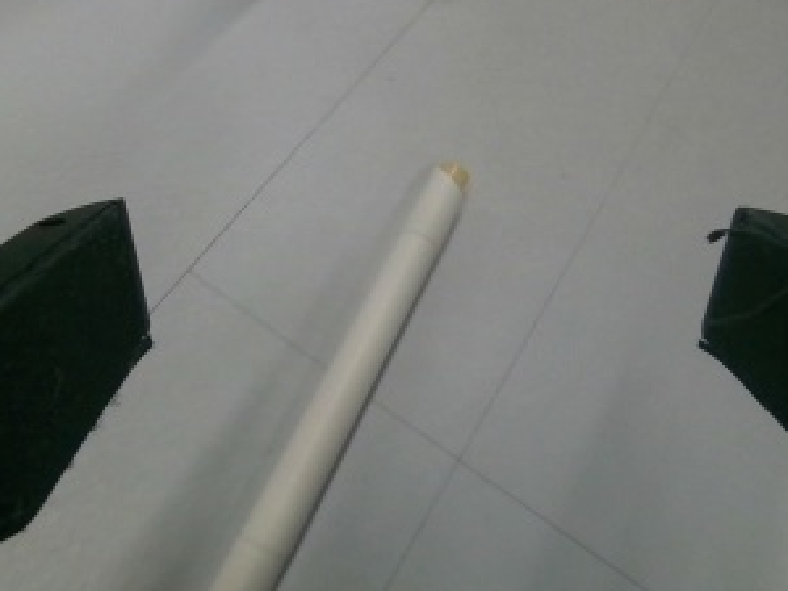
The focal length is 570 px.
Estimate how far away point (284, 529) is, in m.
0.134
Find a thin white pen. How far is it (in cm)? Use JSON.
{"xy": [355, 376], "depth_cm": 14.8}
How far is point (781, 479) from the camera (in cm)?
16.5
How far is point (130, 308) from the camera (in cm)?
8.4
